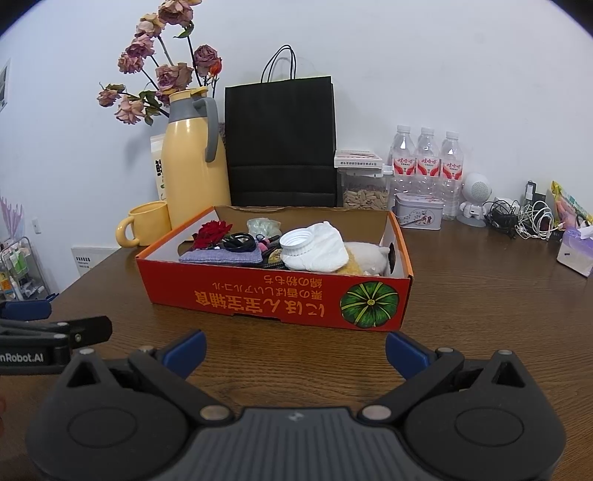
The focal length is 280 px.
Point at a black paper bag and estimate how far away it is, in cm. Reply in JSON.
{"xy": [281, 125], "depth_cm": 54.6}
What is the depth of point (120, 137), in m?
0.720
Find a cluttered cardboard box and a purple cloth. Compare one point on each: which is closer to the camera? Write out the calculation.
Cluttered cardboard box: at (369, 303), depth ≈ 26.4 cm
Purple cloth: at (200, 256), depth ≈ 32.2 cm
Compare the depths: 26.4 < 32.2
Closer to the camera: cluttered cardboard box
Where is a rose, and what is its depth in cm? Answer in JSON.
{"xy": [213, 231], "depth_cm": 36.2}
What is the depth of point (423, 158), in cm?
57.0
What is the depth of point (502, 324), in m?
0.269
